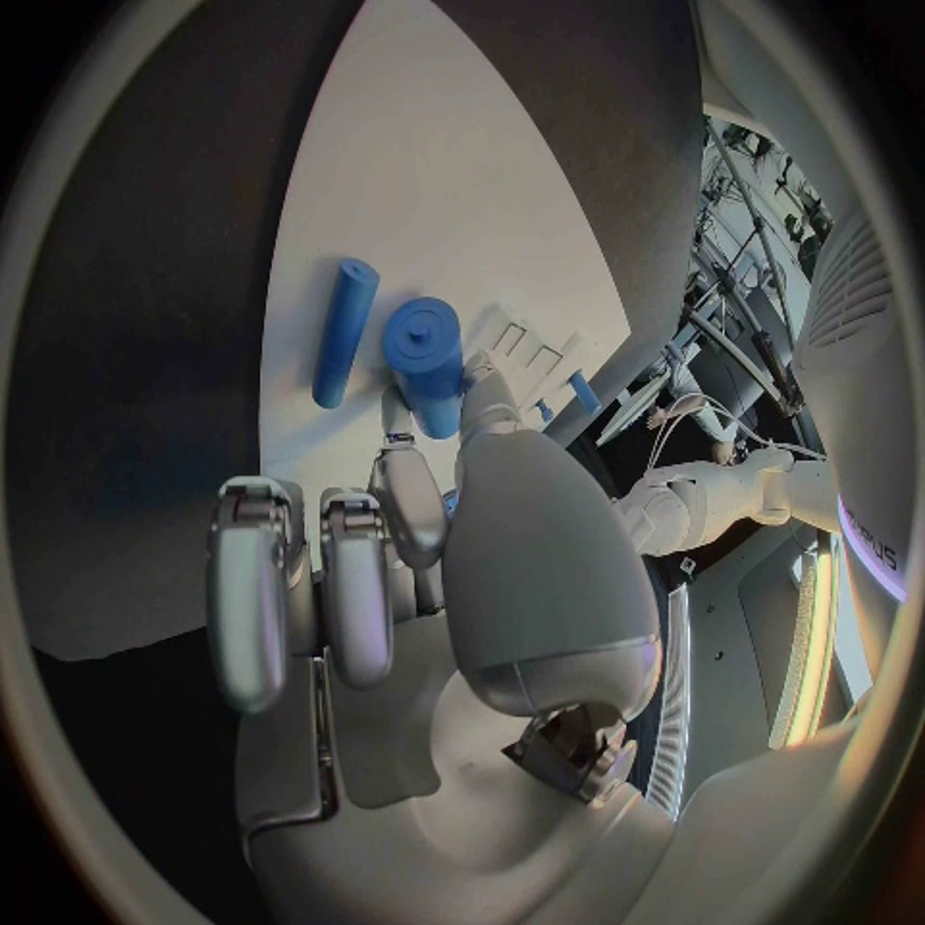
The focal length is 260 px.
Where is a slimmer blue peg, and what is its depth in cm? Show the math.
Position in the image: (347, 328)
Edge pixels: (325, 408), (362, 260)
Apparent size = √((362 − 325)² + (408 − 260)²) = 153 px
True size ≈ 5.1 cm
Distance from the camera = focal length × true size ÷ apparent size = 260 × 5.1 ÷ 153 = 8.7 cm
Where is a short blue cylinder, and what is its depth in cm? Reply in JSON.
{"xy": [424, 351], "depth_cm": 9.6}
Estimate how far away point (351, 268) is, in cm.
7.2
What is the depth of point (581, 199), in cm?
10.2
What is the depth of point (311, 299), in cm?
7.9
